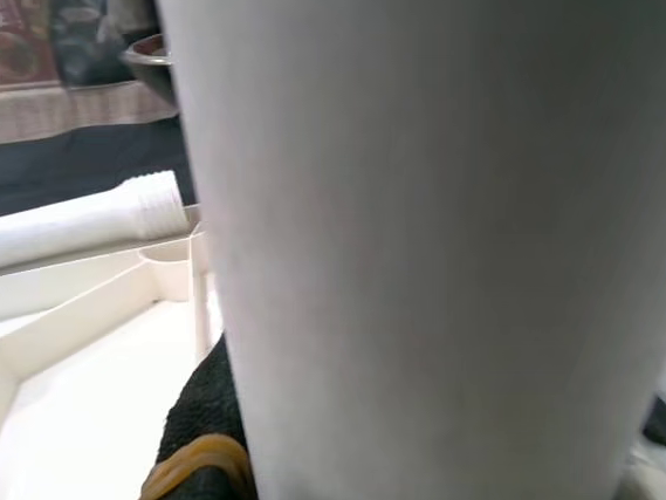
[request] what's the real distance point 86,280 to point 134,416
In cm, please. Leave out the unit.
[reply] 11
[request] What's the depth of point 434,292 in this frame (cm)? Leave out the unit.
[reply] 5
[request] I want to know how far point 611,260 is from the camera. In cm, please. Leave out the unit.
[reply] 5
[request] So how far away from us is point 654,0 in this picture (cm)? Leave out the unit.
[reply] 4
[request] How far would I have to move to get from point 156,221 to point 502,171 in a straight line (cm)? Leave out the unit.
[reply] 30
